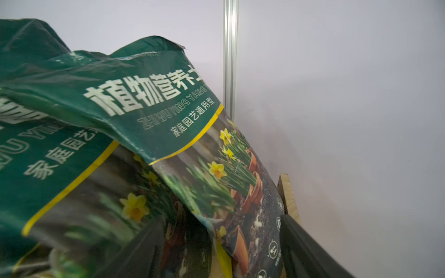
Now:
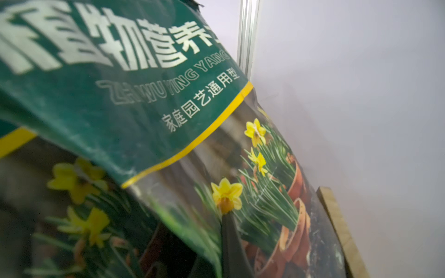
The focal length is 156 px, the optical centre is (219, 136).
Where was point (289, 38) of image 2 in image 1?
[259, 67]
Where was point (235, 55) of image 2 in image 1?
[221, 78]
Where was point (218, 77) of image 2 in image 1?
[201, 104]
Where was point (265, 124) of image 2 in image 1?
[231, 131]
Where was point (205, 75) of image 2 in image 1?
[193, 102]
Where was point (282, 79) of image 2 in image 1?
[257, 96]
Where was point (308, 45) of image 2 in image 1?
[272, 72]
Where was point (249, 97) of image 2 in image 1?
[221, 115]
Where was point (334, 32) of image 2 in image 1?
[288, 64]
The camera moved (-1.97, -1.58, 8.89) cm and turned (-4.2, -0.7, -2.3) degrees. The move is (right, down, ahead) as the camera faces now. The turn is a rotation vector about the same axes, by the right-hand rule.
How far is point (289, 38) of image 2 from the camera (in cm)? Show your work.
In image 1: (259, 67)
Lens distortion: small, but non-square pixels can throw off triangulation
Depth by eye ~ 30.0 cm
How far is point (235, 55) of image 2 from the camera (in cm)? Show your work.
In image 1: (221, 78)
Lens distortion: small, but non-square pixels can throw off triangulation
Depth by eye ~ 40.1 cm
